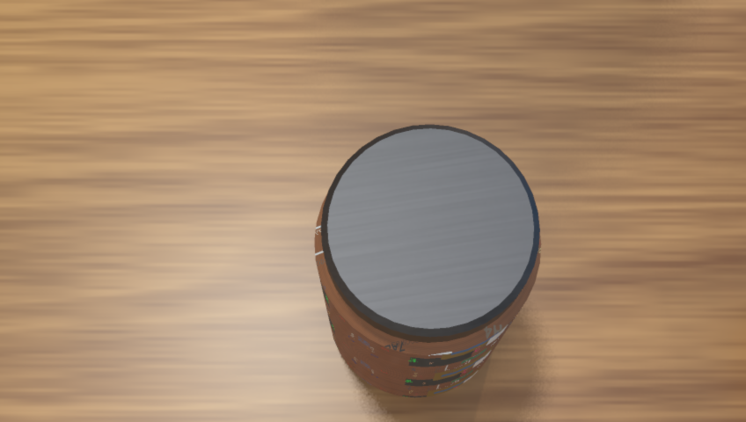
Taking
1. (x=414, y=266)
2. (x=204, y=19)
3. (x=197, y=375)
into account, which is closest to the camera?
(x=414, y=266)

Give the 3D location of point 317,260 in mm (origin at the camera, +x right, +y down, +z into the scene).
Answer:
(-17, 15, 361)

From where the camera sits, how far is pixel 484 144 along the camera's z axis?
35.0 cm

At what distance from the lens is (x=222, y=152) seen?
1.645ft

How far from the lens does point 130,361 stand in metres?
0.479

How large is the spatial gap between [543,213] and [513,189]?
151 mm

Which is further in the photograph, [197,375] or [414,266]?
[197,375]

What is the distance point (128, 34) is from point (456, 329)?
246mm

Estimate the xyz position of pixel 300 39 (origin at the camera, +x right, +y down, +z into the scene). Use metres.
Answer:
(-0.031, -0.074, 0.514)

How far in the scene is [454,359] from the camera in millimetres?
370

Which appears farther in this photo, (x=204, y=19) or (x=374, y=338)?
(x=204, y=19)

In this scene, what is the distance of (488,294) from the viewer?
338 millimetres

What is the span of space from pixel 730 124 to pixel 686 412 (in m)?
0.124

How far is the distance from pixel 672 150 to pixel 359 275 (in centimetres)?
21.2

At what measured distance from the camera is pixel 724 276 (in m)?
0.487

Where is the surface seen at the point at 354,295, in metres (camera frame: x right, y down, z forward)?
(-0.005, 0.024, 0.339)

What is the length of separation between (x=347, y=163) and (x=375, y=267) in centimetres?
3.3

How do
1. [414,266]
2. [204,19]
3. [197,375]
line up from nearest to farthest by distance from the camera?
[414,266], [197,375], [204,19]

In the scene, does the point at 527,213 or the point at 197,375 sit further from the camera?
the point at 197,375

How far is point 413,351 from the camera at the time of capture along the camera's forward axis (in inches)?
13.92

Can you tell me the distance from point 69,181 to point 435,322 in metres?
0.221

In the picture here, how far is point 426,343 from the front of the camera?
35.2 centimetres

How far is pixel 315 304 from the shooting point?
0.485 meters
